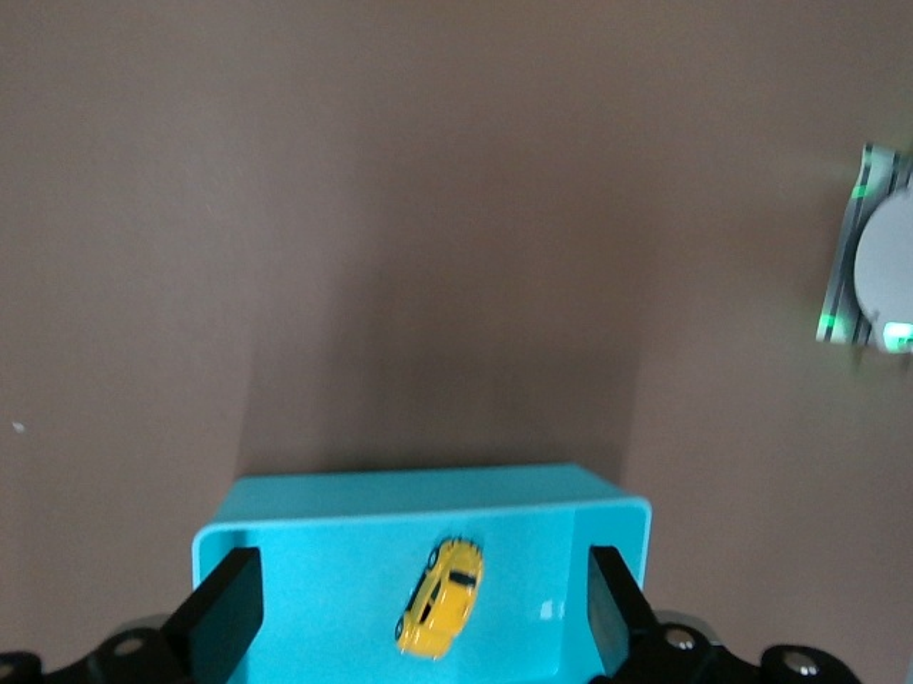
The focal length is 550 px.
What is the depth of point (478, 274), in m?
0.45
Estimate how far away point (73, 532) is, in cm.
40.2
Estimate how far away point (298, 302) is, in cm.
41.9
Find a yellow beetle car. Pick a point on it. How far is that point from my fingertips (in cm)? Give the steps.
Where the fingertips would meet: at (426, 557), depth: about 16.4 cm
Yellow beetle car: at (442, 602), depth: about 44.5 cm
Ahead = object depth - fingertip depth = 44.5 - 16.4 = 28.1 cm
Right of the fingertips: about -0.4 cm
Down from the fingertips: about 14.3 cm
Straight-line distance = sqrt(ahead^2 + right^2 + down^2) = sqrt(28.1^2 + (-0.4)^2 + 14.3^2) = 31.5 cm
